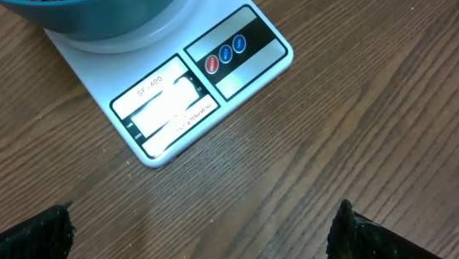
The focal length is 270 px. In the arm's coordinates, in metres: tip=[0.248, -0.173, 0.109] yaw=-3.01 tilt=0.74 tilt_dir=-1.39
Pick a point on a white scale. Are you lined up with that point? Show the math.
White scale: pixel (169, 76)
Spot straight below the gripper: (209, 212)
Error right in the image ~ -0.032 m
Error up in the image ~ 0.102 m
Image right, in the arm's axes = (cos(yaw), sin(yaw)) = (cos(-3.01), sin(-3.01)) = (-0.991, -0.131)
Image up, in the arm's axes = (-sin(yaw), cos(yaw)) = (0.131, -0.991)
Move = error right * image right + error up * image up = -0.032 * (-0.991, -0.131) + 0.102 * (0.131, -0.991) = (0.045, -0.097) m
Goal = tip + move = (0.248, -0.173) + (0.045, -0.097) = (0.293, -0.270) m
Distance to move = sqrt(0.045**2 + (-0.097)**2) = 0.107 m
Lined up (within 0.02 m)? 0.107 >= 0.02, so no
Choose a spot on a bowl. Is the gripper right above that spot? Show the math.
Bowl: pixel (100, 15)
Spot straight below the gripper: (209, 212)
Error right in the image ~ -0.063 m
Error up in the image ~ 0.111 m
Image right, in the arm's axes = (cos(yaw), sin(yaw)) = (cos(-3.01), sin(-3.01)) = (-0.991, -0.131)
Image up, in the arm's axes = (-sin(yaw), cos(yaw)) = (0.131, -0.991)
Move = error right * image right + error up * image up = -0.063 * (-0.991, -0.131) + 0.111 * (0.131, -0.991) = (0.077, -0.102) m
Goal = tip + move = (0.248, -0.173) + (0.077, -0.102) = (0.325, -0.275) m
Distance to move = sqrt(0.077**2 + (-0.102)**2) = 0.128 m
Lined up (within 0.02 m)? 0.128 >= 0.02, so no
